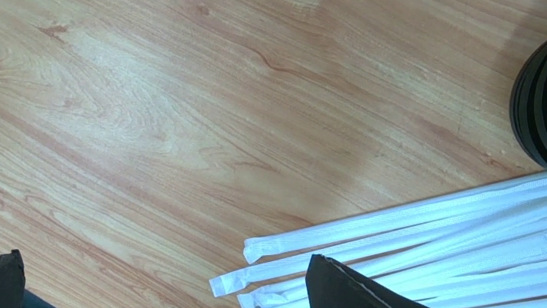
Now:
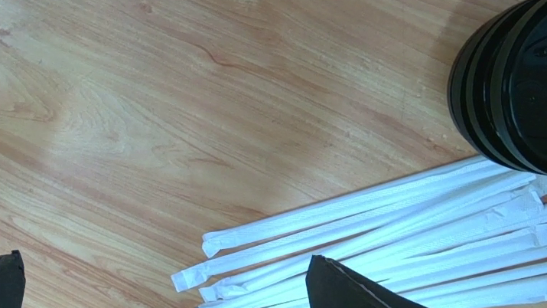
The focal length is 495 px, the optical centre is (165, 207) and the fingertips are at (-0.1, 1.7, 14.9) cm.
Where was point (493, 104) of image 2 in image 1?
out of view
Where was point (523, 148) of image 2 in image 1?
out of view
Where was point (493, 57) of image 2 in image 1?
out of view
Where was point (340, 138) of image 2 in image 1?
[392, 148]
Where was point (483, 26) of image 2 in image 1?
out of view
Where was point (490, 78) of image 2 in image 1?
out of view
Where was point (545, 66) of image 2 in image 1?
out of view
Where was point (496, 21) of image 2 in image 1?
out of view
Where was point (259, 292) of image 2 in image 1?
[299, 302]
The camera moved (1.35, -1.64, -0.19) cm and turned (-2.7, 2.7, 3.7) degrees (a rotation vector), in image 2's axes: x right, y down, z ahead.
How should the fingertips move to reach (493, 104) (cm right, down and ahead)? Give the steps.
In image 1: out of view, so can't triangulate
Depth ≈ 23.0 cm
Right of the camera ≈ 15.4 cm
Down from the camera ≈ -4.8 cm
Offset = (right, down, depth) - fingertips = (15.4, -4.8, 23.0) - (-0.1, 1.7, 14.9) = (15.5, -6.5, 8.1) cm
If I closed now, would that point be between the fingertips? no
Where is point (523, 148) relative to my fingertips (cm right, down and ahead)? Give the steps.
In image 1: out of view, so can't triangulate
Depth ≈ 22.8 cm
Right of the camera ≈ 16.7 cm
Down from the camera ≈ -2.8 cm
Offset = (right, down, depth) - fingertips = (16.7, -2.8, 22.8) - (-0.1, 1.7, 14.9) = (16.8, -4.5, 7.9) cm
If I closed now, would that point be between the fingertips? no
